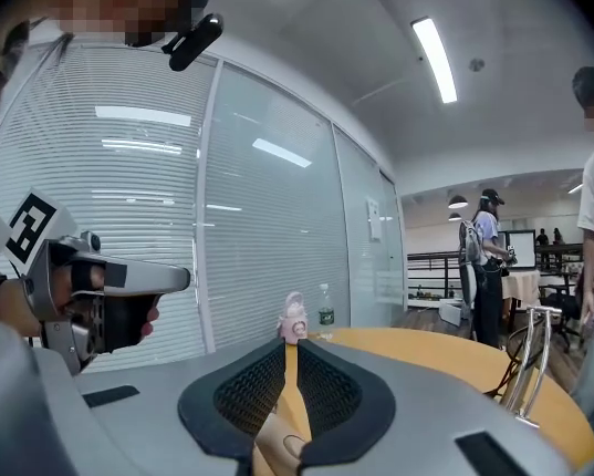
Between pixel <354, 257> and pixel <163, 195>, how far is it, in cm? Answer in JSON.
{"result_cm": 136.8}
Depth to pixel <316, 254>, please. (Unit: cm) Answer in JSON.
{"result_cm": 107.6}
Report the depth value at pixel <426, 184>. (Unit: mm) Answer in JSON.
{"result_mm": 2564}
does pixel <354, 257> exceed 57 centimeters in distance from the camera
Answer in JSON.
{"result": true}
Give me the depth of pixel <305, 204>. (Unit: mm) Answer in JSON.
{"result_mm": 1060}
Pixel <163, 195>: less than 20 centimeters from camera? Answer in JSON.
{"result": false}
